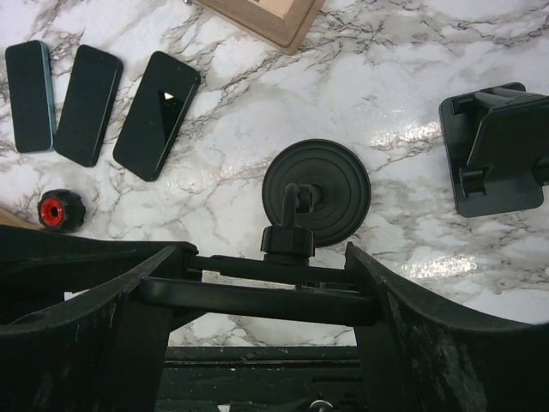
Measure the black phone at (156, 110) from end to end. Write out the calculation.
Actual size ≈ 14.5 cm
Edge pixels: (130, 171), (178, 62)
Size in pixels = √((178 − 130)² + (171 − 62)²) = 119 px
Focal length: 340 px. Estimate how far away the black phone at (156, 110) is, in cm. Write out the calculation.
Depth = focal length × actual size ÷ size in pixels = 340 × 14.5 ÷ 119 = 41.4 cm
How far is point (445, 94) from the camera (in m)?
0.320
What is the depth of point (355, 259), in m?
0.127
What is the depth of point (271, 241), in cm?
16.1
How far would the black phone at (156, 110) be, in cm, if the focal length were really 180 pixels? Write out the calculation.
Depth = focal length × actual size ÷ size in pixels = 180 × 14.5 ÷ 119 = 21.9 cm
